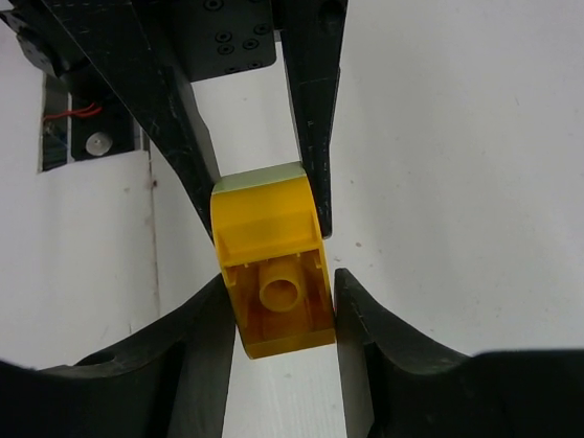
- Which of the spot at (x=568, y=199) or the spot at (x=316, y=31) is the shorter distance from the camera? Reply in plain English.
- The spot at (x=316, y=31) is nearer the lens.
- Which of the spot at (x=318, y=386) or the spot at (x=447, y=65) is the shorter distance from the camera? Reply in plain English.
- The spot at (x=318, y=386) is nearer the lens.
- What distance separates the spot at (x=388, y=268) from the camera? Reply in plain English.
- Close to 40.8cm.
- Measure how far the spot at (x=318, y=386) and the spot at (x=472, y=261) are from each other. Reply in plain English.
- That's roughly 19.2cm.
- How far off is the spot at (x=472, y=261) from whoever took this picture? Reply in plain English.
- About 40.4cm from the camera.
- Looking at this photo, what's the depth of the spot at (x=568, y=338)? Reply in plain English.
- The depth is 37.2cm.
